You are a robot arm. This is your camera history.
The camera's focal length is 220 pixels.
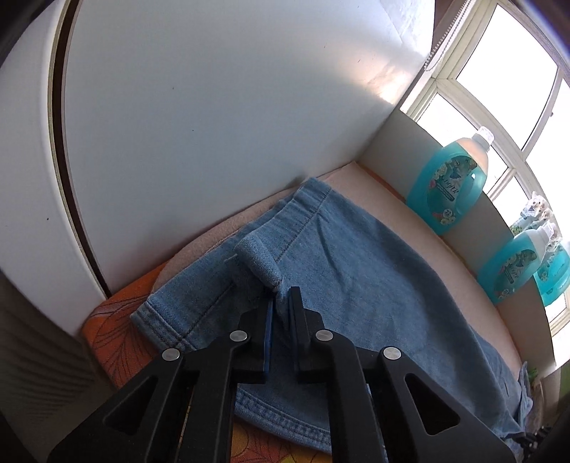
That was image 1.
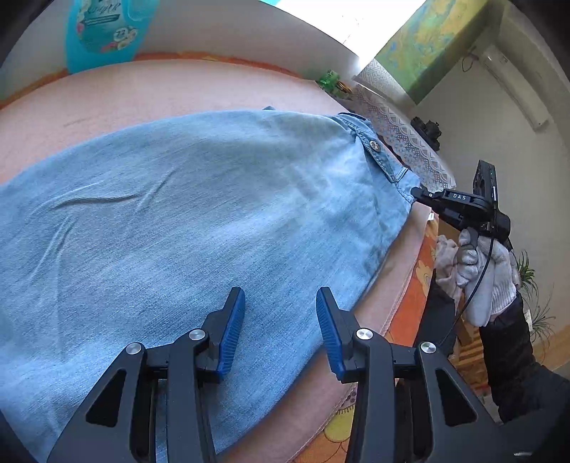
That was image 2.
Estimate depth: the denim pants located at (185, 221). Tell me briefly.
0.123 m, roughly.

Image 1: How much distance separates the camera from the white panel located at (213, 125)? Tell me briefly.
Estimated at 0.100 m.

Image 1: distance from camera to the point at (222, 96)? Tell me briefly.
I'd say 0.089 m.

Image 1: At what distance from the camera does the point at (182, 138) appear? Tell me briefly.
Close to 0.089 m.

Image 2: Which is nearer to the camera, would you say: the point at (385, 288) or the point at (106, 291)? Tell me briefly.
That would be the point at (106, 291).

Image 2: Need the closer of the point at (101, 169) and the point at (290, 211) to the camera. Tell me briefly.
That's the point at (101, 169).

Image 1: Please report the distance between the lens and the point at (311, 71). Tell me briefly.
Its depth is about 0.123 m.

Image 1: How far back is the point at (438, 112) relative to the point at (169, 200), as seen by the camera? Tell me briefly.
By about 0.770 m.

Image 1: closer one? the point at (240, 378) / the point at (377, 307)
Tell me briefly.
Pretty sure it's the point at (240, 378).

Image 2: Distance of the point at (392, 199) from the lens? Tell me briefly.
Around 0.262 m.

